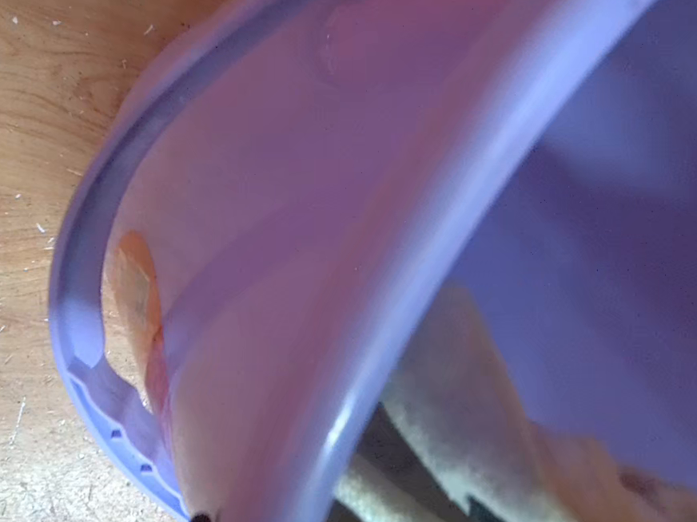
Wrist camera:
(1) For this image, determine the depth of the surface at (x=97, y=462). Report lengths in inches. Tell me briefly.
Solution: The surface at (x=97, y=462) appears at a camera distance of 11 inches.
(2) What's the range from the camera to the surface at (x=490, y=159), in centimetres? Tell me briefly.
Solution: Relative to the camera, the surface at (x=490, y=159) sits at a depth of 6 centimetres.
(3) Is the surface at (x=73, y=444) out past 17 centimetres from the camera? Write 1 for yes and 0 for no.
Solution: 1
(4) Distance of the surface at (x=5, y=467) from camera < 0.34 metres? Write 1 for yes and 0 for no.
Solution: 1
